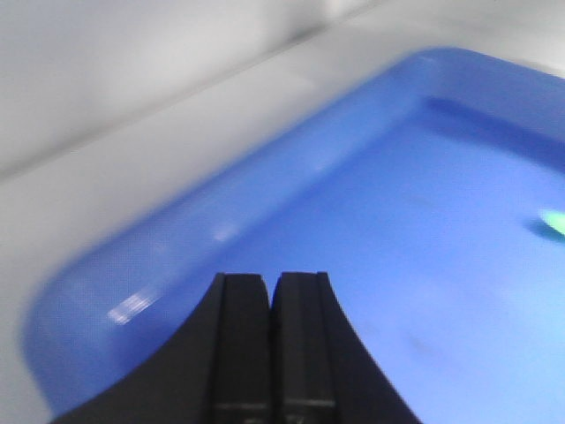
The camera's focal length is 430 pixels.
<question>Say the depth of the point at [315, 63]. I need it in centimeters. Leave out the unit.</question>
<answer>38.9</answer>
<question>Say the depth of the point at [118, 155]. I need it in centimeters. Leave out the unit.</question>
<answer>31.0</answer>
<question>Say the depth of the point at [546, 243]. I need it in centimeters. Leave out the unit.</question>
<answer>21.8</answer>
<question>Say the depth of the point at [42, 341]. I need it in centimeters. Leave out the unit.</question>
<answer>17.1</answer>
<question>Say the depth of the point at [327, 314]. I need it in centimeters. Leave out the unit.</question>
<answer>9.4</answer>
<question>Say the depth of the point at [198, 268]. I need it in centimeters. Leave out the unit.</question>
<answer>22.4</answer>
